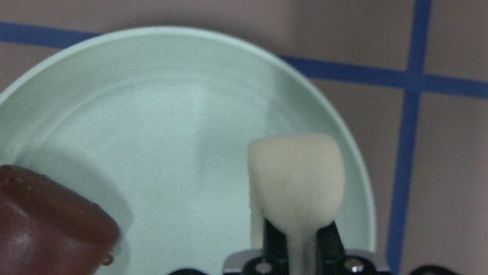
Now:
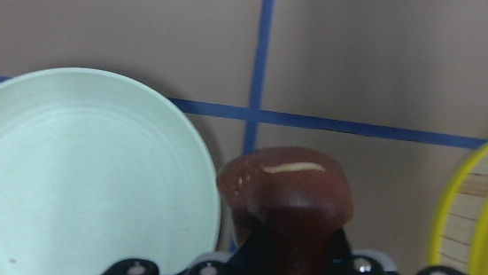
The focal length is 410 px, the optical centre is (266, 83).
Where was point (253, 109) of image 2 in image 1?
[414, 74]
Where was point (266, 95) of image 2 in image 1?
[432, 53]
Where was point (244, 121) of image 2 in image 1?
[401, 90]
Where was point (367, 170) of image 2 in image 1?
out of view
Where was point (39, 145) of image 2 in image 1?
[135, 126]
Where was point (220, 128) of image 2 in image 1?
[371, 100]
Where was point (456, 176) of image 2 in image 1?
out of view
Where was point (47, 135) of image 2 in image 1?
[145, 113]
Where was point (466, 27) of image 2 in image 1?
out of view
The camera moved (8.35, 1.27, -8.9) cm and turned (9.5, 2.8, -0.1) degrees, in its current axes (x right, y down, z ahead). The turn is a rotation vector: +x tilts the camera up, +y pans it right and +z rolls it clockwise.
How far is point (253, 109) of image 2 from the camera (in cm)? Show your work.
Match in image 1: (414, 74)
Lens distortion: small
Corrected for the turn = (414, 74) rotated by (-9.5, -2.8, 0.1) degrees = (393, 142)
Parallax in x = 393 - 253 = 140 px
Pixels from centre = 393 - 266 = 127 px
Depth = (focal length · move right - pixels from centre · move ahead) / parallax = (410 · 8.35 - 127 · (-8.9)) / 140 = (3423.5 - (-1130.3)) / 140 = 4553.8 / 140 = 32.5 cm
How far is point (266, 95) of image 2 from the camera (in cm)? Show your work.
Match in image 1: (432, 53)
Lens distortion: small
Corrected for the turn = (432, 53) rotated by (-9.5, -2.8, 0.1) degrees = (409, 121)
Parallax in x = 409 - 266 = 143 px
Pixels from centre = 409 - 266 = 143 px
Depth = (focal length · move right - pixels from centre · move ahead) / parallax = (410 · 8.35 - 143 · (-8.9)) / 143 = (3423.5 - (-1272.7)) / 143 = 4696.2 / 143 = 32.8 cm
